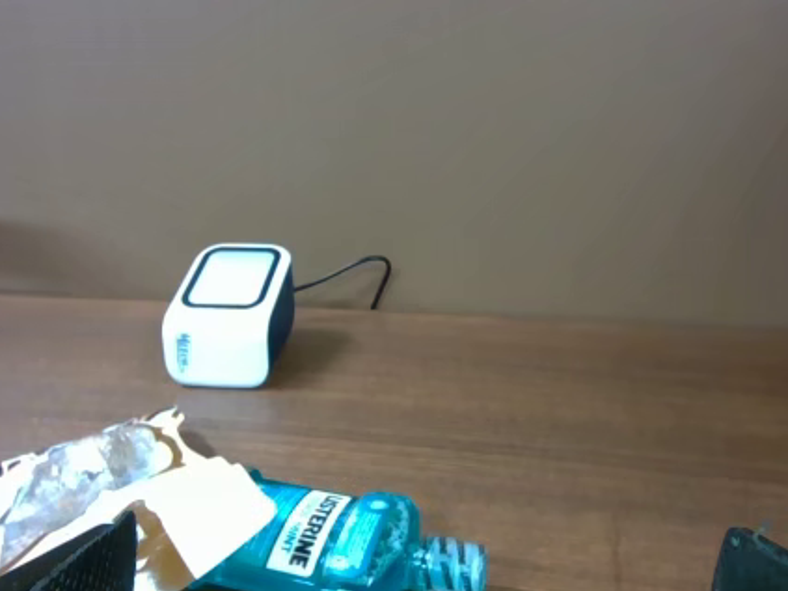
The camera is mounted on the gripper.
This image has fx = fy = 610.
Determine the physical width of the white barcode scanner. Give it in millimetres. My estimate is 105mm.
